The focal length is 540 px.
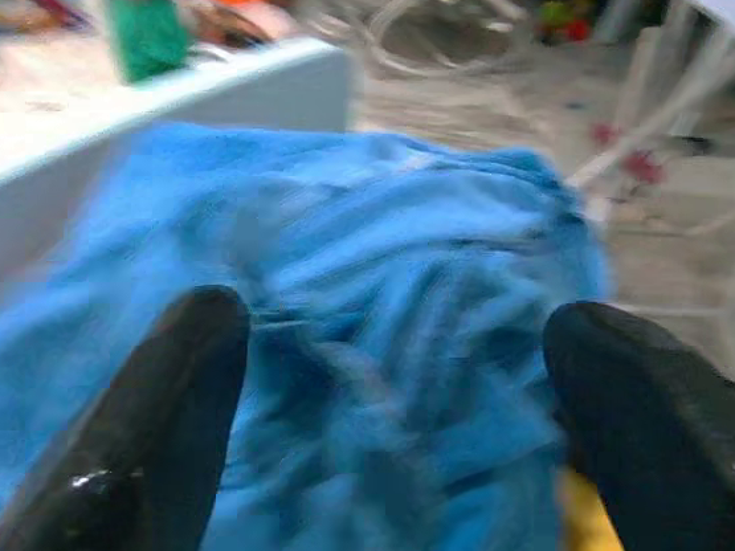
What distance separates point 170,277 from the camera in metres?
0.135

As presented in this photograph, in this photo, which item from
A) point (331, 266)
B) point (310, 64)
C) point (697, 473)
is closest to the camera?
point (697, 473)

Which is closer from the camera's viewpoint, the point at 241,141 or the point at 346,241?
the point at 346,241

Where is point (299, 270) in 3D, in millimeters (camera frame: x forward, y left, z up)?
(139, 17, 1)

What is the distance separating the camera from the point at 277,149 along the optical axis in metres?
0.188

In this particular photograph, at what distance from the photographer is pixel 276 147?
0.620 feet

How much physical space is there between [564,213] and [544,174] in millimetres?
21

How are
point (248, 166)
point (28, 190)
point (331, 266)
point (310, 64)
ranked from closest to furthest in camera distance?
1. point (331, 266)
2. point (248, 166)
3. point (28, 190)
4. point (310, 64)

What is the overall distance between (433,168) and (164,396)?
14.4 centimetres

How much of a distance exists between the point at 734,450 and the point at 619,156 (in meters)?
0.828

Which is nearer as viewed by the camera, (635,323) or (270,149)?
(635,323)

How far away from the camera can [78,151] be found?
279mm

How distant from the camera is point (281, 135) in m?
0.194

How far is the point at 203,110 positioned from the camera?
33.3 cm

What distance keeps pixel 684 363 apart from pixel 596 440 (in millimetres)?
20

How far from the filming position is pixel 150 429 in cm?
6.1

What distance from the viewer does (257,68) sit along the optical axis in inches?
14.20

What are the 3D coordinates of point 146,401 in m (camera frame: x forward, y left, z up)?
(0.064, 0.026, -0.015)

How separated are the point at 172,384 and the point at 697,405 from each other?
65 millimetres

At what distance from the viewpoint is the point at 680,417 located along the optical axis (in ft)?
0.215

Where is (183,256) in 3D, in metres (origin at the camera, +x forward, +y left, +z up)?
(0.138, 0.047, 0.005)

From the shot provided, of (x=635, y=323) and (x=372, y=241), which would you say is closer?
(x=635, y=323)

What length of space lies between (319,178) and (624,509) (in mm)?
118
